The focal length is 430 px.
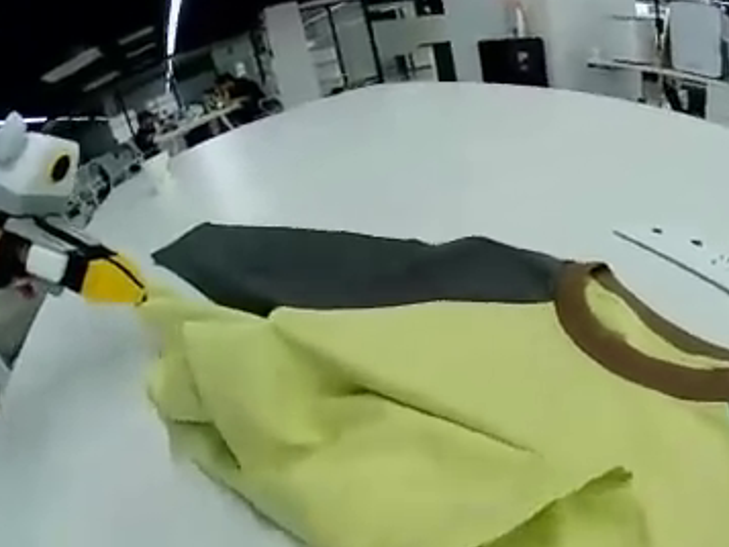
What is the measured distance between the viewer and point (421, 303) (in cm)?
26.3

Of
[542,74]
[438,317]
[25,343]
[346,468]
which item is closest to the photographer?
[346,468]

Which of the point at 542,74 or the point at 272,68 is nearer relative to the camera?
the point at 542,74

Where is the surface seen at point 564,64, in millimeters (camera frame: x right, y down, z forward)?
(1137, -1331, 2191)

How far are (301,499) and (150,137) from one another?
585.6 centimetres

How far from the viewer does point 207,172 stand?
0.885 meters

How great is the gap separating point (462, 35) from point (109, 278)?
314.1 cm

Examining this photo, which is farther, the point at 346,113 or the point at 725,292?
the point at 346,113

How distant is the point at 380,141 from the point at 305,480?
24.15 inches

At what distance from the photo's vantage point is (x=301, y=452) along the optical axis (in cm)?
17.0

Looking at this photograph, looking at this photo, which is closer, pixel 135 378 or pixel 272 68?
pixel 135 378

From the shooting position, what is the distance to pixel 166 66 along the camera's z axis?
493.3 centimetres

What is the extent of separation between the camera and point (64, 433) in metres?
0.243

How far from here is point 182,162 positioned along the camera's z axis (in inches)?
47.56

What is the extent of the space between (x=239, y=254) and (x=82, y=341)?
18.2cm

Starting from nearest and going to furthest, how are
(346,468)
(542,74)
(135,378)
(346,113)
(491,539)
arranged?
(491,539) → (346,468) → (135,378) → (346,113) → (542,74)

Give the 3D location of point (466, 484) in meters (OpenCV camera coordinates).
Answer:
(0.034, 0.070, 0.129)

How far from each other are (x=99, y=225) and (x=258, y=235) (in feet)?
2.072

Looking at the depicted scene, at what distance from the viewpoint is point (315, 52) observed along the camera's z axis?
208.06 inches

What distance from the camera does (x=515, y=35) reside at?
7.499ft

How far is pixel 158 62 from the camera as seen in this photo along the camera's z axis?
489.3 centimetres

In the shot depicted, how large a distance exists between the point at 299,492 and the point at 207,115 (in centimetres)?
507.3

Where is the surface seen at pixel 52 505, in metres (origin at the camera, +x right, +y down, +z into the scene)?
(-0.198, 0.126, 0.185)
